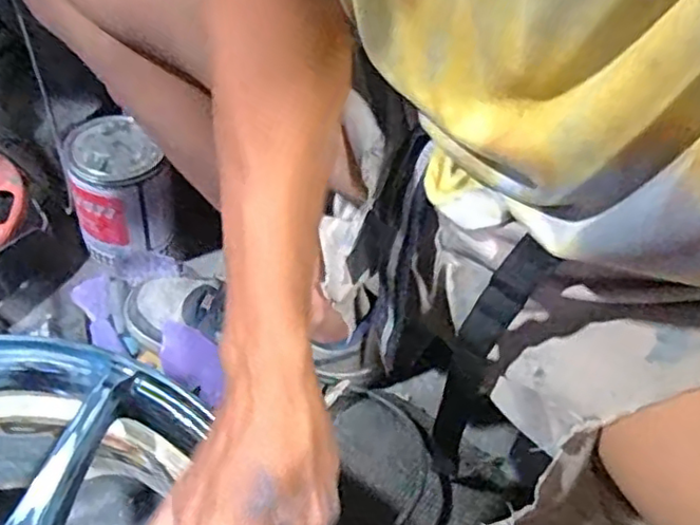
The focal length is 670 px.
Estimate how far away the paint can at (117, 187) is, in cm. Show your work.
Edge pixels: (117, 114), (117, 259)
True size ≈ 15.6 cm
Size in pixels = 259 − 114 = 145 px
Depth = focal length × true size ÷ size in pixels = 670 × 15.6 ÷ 145 = 72.1 cm
